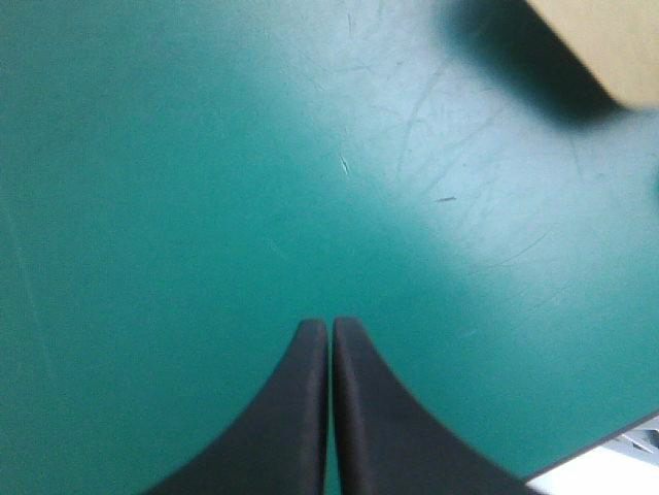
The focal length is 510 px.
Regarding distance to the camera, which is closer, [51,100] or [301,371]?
[301,371]

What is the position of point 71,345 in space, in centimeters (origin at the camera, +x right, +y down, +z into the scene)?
(-12.8, 6.3, 26.0)

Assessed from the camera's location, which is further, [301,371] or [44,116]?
[44,116]

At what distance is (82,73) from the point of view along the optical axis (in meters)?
0.263

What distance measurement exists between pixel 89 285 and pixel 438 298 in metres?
0.174

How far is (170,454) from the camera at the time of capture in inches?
10.04

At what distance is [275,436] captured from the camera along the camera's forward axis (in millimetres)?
71

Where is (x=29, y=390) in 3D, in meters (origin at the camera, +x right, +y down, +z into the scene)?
(-0.150, 0.086, 0.261)

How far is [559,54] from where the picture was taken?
0.240m

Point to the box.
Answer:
[608, 42]

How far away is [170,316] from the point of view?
0.840 ft

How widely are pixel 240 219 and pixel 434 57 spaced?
124mm

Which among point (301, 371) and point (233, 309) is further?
point (233, 309)

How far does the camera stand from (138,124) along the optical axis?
0.850ft

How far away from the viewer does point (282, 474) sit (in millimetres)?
61

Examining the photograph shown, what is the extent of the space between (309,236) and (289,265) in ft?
0.057

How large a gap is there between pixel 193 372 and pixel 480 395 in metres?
0.140

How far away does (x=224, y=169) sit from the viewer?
25.6 centimetres
